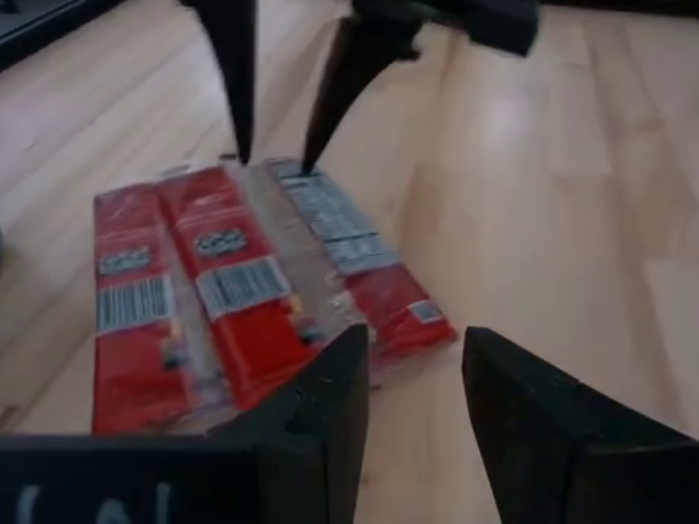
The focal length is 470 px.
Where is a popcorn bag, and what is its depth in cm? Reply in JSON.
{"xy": [248, 264], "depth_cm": 23.2}
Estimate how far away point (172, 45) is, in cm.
45.0
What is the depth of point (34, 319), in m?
0.224
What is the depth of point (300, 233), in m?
0.250
